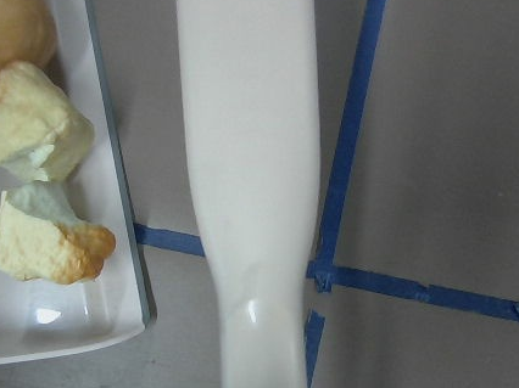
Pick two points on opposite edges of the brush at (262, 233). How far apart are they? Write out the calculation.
True span: about 3.3 cm
Edge pixels: (201, 237), (314, 231)
Apparent span = sqrt((314 - 201)^2 + (237 - 231)^2) = 113 px
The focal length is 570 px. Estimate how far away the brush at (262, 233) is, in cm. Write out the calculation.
Distance from the camera = focal length * true span / apparent span = 570 * 3.3 / 113 = 16.6 cm
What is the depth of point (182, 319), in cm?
27.6
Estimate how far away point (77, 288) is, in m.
0.277
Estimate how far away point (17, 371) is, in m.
0.277
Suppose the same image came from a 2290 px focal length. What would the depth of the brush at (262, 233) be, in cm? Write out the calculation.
Distance from the camera = focal length * true span / apparent span = 2290 * 3.3 / 113 = 66.9 cm
